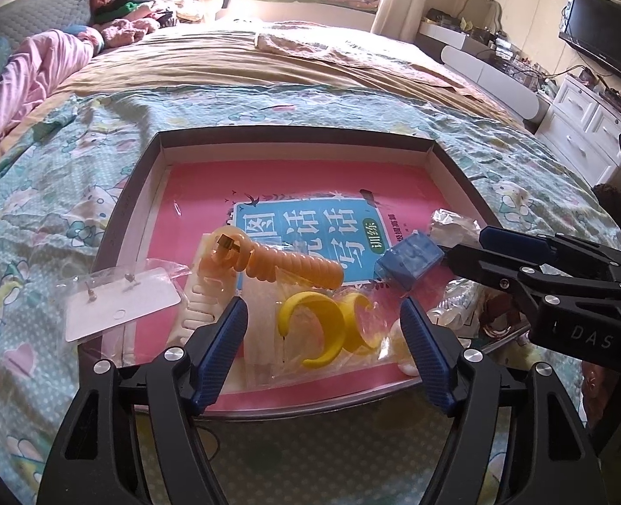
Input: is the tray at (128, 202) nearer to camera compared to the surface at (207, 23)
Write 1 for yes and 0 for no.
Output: 1
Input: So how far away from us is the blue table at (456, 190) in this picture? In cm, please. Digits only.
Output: no blue table visible
